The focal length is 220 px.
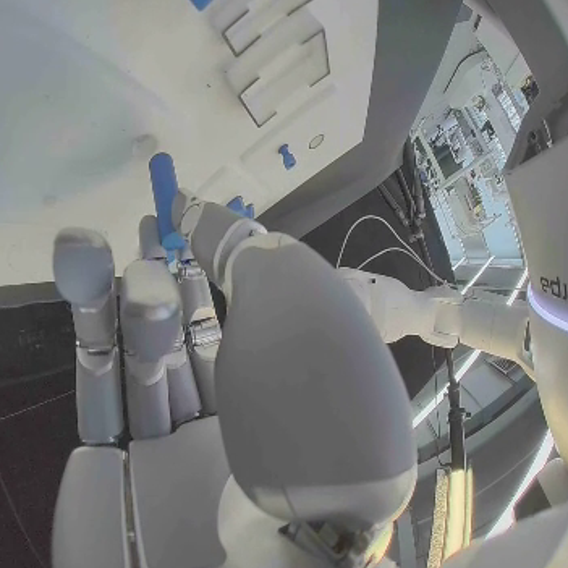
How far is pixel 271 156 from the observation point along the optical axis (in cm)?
23.3

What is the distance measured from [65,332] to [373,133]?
0.964m

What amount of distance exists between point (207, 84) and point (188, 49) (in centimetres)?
2.9

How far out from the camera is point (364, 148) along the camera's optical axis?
0.371m

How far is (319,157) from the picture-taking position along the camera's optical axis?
302 millimetres

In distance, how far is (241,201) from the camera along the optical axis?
265 millimetres

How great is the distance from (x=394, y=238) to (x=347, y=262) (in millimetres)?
186

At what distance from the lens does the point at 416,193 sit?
2.211ft

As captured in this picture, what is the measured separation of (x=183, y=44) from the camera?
0.085 metres

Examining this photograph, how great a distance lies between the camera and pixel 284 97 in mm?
143

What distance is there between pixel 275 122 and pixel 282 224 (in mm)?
326

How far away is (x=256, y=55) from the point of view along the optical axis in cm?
10.6

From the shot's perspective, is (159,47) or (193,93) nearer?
(159,47)

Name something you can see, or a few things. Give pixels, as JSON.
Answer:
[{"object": "small blue peg", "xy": [162, 186]}]

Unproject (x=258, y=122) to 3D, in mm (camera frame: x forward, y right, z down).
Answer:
(152, -17, -101)

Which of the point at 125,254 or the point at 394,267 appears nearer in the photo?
the point at 125,254

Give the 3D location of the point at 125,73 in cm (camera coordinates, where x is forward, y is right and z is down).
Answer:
(7.7, -8.1, -9.4)

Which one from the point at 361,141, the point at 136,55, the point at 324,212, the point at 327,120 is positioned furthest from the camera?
the point at 324,212
